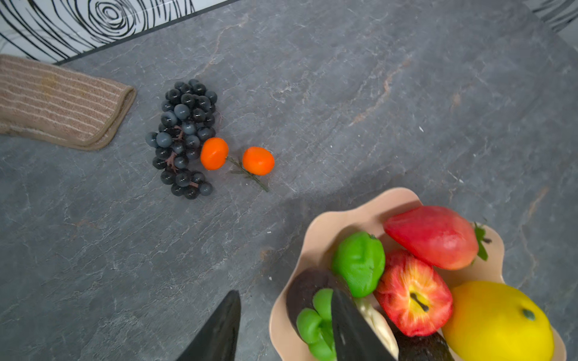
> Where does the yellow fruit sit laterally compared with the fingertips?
16.2 centimeters to the right.
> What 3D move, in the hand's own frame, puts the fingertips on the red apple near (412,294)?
Go 11.6 centimeters to the right, 8.0 centimeters down and 6.0 centimeters forward.
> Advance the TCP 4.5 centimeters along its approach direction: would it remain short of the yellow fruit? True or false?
false
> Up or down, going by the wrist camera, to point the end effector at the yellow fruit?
Go down to aim at the yellow fruit.
